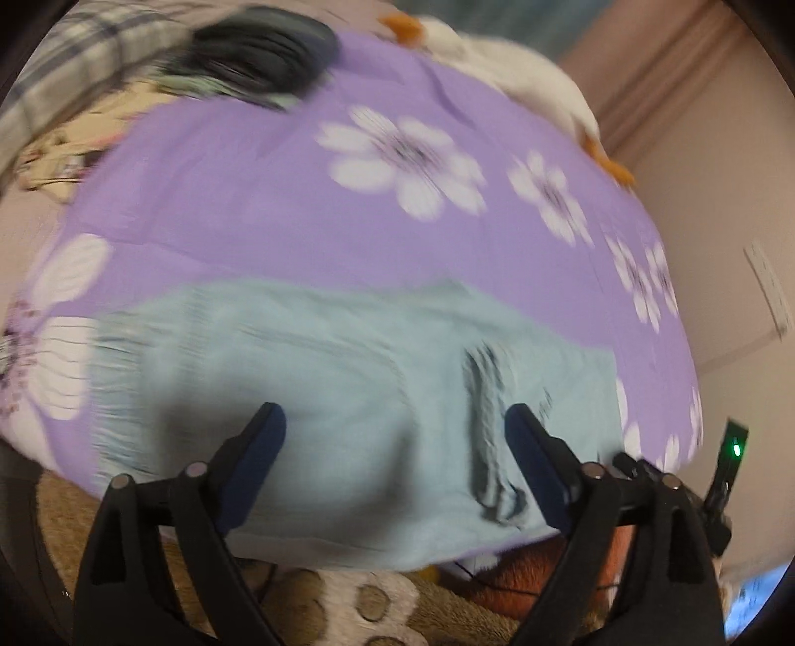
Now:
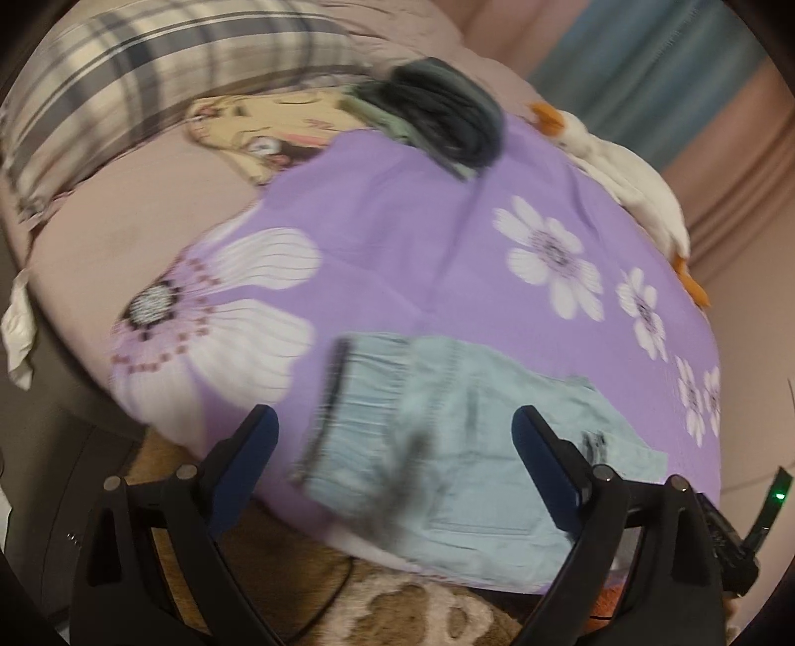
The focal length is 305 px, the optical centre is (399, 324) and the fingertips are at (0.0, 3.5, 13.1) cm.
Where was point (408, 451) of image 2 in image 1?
[166, 430]
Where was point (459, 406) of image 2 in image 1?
[226, 363]
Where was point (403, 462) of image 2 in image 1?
[163, 443]
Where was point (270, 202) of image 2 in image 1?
[71, 217]
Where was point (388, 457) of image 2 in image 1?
[144, 440]
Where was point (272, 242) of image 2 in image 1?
[70, 254]
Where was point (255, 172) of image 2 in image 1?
[65, 193]
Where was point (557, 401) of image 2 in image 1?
[404, 321]
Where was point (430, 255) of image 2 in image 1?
[222, 199]
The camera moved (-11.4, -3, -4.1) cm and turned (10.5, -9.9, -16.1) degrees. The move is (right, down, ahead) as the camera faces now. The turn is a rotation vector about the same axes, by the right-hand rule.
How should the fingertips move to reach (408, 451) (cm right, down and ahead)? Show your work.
Same point in image 1: (166, 430)
Lens distortion: too large to triangulate
Depth by eye ~ 16.2 cm
Right of the camera ~ 0.5 cm
Down from the camera ~ 7.2 cm
From the fingertips = (right, down, depth) - fingertips = (0.5, 7.2, 16.2) - (0.0, 3.5, 13.1) = (0.5, 3.7, 3.1) cm
Between the fingers? no
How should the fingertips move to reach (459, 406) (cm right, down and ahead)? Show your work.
Same point in image 1: (226, 363)
Lens distortion: too large to triangulate
Depth by eye ~ 18.8 cm
Right of the camera ~ 3.8 cm
Down from the camera ~ 5.2 cm
From the fingertips = (right, down, depth) - fingertips = (3.8, 5.2, 18.8) - (0.0, 3.5, 13.1) = (3.8, 1.7, 5.7) cm
Between the fingers? no
